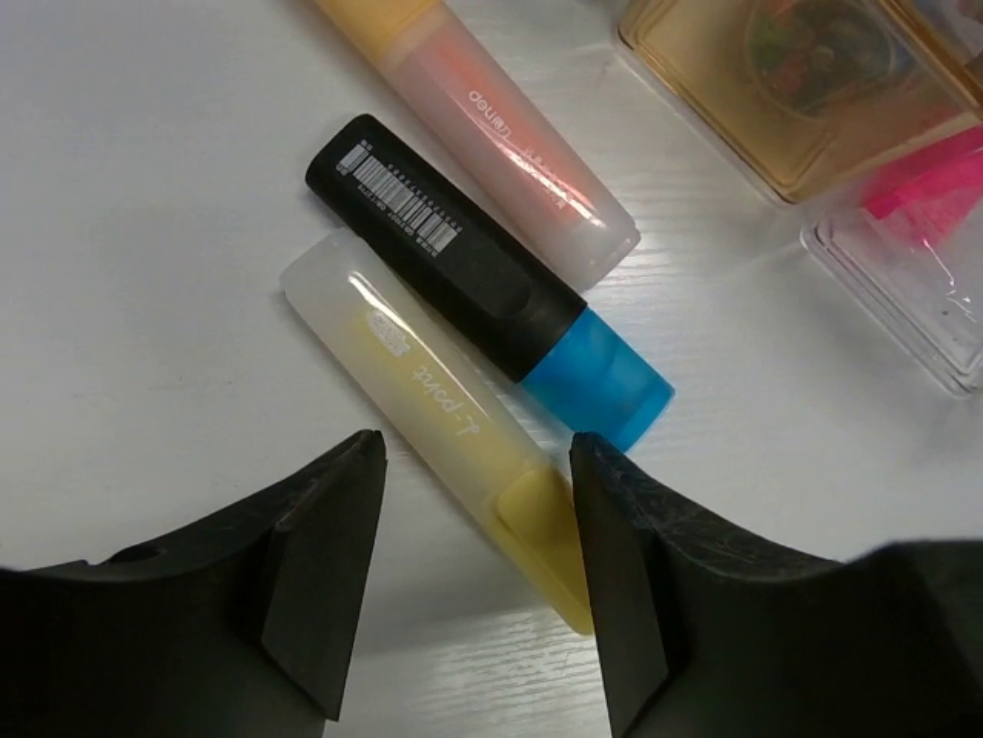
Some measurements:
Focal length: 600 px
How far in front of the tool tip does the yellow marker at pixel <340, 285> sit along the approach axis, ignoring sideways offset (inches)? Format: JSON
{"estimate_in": 1.1}

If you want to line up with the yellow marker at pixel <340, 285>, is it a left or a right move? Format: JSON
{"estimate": "left"}

